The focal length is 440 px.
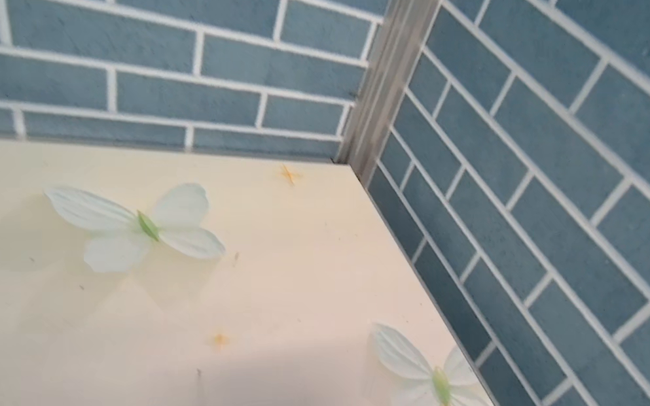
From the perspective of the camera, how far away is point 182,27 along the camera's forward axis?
15.51 inches

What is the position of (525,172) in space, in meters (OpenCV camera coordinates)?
(0.158, -0.021, 0.335)

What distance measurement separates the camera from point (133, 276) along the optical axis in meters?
0.307

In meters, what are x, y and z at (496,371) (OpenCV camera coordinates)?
(0.151, 0.138, 0.355)

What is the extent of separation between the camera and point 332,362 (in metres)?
0.297

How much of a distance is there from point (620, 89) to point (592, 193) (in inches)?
2.46

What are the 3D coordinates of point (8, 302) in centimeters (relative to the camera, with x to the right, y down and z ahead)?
(-17.7, 5.5, 27.0)

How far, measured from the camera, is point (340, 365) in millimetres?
297

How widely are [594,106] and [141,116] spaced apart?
0.364 metres

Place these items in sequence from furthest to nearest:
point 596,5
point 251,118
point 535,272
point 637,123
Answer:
point 251,118 > point 535,272 > point 596,5 > point 637,123

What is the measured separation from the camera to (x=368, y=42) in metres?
0.463

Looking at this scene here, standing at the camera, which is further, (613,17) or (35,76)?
(35,76)

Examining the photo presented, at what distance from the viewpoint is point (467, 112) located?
0.393 metres

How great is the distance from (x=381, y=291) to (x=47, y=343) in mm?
228

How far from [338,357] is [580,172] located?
20.8 centimetres

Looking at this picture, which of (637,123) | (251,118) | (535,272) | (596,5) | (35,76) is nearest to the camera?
(637,123)

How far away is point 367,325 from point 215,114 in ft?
0.793

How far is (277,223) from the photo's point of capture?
0.389 meters

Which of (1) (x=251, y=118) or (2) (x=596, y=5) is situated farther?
(1) (x=251, y=118)

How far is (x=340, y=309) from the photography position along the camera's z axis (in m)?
0.336

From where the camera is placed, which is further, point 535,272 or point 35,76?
point 35,76

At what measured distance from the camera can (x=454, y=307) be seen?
40.6cm

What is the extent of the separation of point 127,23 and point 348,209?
220 mm
